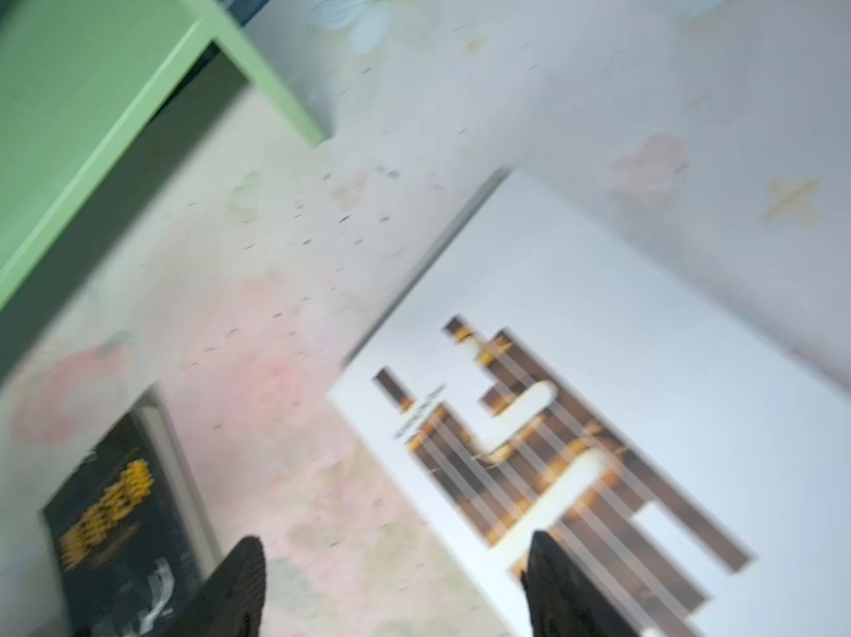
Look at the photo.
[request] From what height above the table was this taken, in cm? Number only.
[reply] 25.7
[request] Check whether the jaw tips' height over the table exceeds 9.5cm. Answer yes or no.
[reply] yes
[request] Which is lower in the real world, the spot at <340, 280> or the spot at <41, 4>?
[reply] spot at <340, 280>
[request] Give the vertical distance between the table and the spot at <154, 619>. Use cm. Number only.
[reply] 1.7
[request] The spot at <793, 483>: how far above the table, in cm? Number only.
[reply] 0.0
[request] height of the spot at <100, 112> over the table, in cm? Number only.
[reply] 12.6
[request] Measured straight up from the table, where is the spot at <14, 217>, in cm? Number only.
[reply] 12.6
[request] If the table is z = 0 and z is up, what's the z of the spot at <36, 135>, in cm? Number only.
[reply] 12.6
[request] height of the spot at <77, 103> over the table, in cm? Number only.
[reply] 12.6
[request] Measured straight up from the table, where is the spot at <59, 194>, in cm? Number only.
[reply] 12.6
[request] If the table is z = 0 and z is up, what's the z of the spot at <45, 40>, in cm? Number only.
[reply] 12.6
